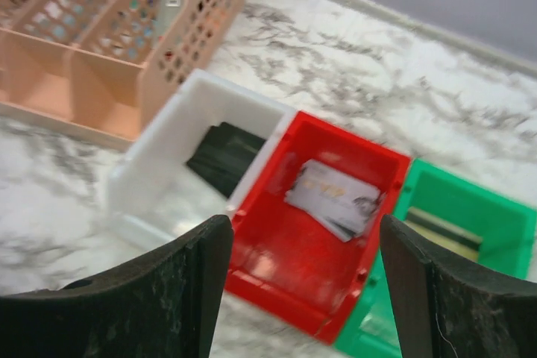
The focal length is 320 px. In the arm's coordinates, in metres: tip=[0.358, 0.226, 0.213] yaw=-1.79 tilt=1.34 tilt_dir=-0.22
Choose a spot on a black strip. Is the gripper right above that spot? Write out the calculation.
Black strip: at (449, 233)
Going straight down, the gripper lands at: (307, 286)
Gap right in the picture ≈ 0.151 m
Gap up in the picture ≈ 0.054 m
Picture right, in the arm's axes = (cos(yaw), sin(yaw)) = (cos(-1.79), sin(-1.79)) = (-0.217, -0.976)
Picture up, in the arm's axes = (-sin(yaw), cos(yaw)) = (0.976, -0.217)
Move = gap right · picture right + gap up · picture up = 0.151 · (-0.217, -0.976) + 0.054 · (0.976, -0.217) = (0.020, -0.159) m
Target = tip + move = (0.358, 0.226) + (0.020, -0.159) = (0.378, 0.067) m
Distance to move = √(0.020² + (-0.159)²) = 0.160 m
Lined up (within 0.02 m)? 0.160 ≥ 0.02, so no
